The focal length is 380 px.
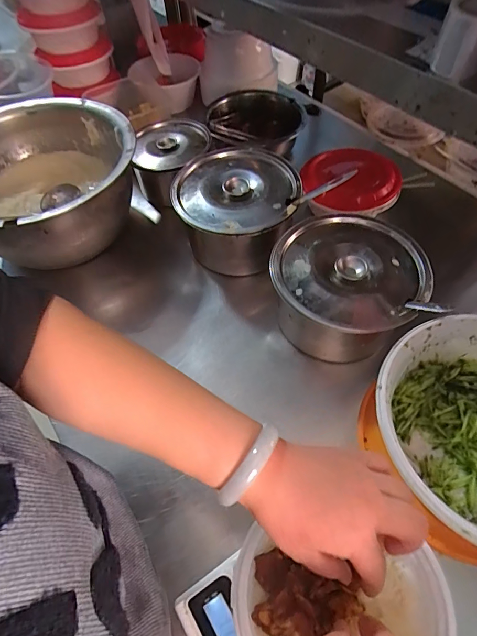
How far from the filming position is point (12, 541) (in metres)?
0.154

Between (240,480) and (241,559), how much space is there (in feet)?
0.363

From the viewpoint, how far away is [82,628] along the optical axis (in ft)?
0.534

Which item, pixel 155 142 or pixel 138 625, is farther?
pixel 155 142

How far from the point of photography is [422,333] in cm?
44.2

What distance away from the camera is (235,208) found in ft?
1.872

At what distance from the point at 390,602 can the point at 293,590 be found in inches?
3.28

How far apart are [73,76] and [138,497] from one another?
94.1 cm

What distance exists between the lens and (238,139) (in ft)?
2.533

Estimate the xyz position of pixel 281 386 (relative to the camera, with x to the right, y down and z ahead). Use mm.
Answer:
(60, 97, 541)

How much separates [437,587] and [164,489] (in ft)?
0.939

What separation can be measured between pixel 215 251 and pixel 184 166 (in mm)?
169

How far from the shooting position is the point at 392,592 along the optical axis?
1.067 feet

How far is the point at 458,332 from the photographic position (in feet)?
1.484

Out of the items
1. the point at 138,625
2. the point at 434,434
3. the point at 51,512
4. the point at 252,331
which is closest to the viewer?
the point at 51,512

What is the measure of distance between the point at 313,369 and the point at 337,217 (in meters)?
0.217

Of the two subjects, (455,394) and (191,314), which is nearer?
(455,394)

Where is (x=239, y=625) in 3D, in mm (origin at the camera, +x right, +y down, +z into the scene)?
(1, 242, 302)

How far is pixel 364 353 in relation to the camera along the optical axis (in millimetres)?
521

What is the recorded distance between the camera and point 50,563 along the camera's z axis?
0.164 meters

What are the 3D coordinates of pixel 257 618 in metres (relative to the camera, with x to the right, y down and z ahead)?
(0.015, 0.239, 0.305)

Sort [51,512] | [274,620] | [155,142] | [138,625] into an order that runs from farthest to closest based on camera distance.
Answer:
[155,142]
[274,620]
[138,625]
[51,512]

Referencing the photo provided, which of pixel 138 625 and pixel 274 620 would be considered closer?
pixel 138 625
